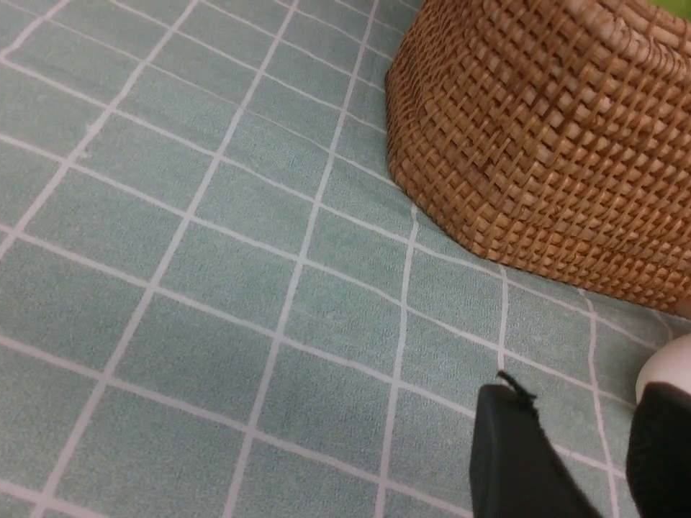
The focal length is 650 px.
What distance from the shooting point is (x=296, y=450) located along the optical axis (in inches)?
8.31

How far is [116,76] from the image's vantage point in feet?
0.969

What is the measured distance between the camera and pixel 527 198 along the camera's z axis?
29.1 cm

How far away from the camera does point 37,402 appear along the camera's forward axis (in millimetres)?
187

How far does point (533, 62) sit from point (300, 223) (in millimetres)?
116

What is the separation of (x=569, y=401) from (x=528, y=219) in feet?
0.268

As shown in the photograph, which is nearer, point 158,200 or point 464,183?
point 158,200

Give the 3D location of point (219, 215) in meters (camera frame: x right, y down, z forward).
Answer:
(-0.052, -0.018, 0.266)

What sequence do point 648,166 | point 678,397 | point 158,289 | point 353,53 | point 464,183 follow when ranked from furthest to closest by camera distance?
1. point 353,53
2. point 464,183
3. point 648,166
4. point 158,289
5. point 678,397

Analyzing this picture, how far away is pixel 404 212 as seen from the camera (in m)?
0.318

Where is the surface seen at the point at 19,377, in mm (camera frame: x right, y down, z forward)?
(-96, 35, 189)

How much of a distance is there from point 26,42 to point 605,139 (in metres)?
0.251

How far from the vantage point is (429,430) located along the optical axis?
0.238 m

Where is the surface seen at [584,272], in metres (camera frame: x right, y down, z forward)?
(0.118, 0.007, 0.325)

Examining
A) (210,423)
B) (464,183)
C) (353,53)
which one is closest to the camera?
(210,423)

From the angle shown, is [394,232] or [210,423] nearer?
[210,423]

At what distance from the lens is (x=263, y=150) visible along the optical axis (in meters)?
0.305

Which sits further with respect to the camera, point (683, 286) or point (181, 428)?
point (683, 286)

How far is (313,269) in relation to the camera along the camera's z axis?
267 mm

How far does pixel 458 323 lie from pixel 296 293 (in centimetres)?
7.5

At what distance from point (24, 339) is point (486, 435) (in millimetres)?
155

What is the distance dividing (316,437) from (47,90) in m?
0.182

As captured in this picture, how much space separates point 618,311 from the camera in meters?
0.336
